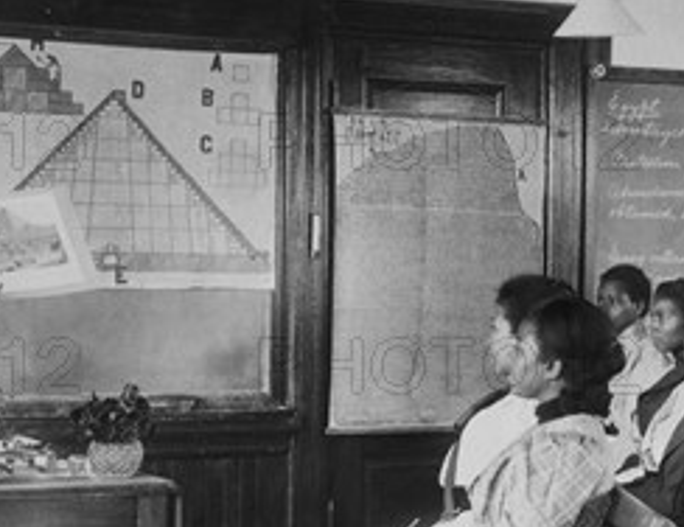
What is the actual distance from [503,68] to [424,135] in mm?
469

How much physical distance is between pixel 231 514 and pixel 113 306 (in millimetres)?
912

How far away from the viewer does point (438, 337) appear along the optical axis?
23.3 ft

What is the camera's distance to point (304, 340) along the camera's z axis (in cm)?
692

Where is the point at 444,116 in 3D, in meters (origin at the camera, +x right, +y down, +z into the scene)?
(0.41, -0.59, 7.14)

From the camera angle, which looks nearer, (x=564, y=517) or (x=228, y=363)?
(x=564, y=517)

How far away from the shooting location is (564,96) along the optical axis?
7376 millimetres

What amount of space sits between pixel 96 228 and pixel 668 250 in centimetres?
249

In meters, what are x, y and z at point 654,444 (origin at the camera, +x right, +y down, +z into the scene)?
(0.88, 0.51, 4.95)

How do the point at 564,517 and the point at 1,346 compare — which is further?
the point at 1,346

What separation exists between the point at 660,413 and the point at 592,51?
8.90 feet

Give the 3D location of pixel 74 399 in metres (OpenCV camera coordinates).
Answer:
(-0.96, 0.49, 6.55)

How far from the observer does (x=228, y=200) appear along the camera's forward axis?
6.81m

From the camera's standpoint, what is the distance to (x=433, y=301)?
23.3ft

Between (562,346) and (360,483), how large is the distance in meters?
3.34

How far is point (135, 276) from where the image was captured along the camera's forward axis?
6.68 metres

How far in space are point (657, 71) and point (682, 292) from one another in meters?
2.50

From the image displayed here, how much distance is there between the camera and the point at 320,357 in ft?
22.8

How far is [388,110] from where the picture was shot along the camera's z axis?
7.07 metres

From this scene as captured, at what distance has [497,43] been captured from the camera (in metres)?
7.24
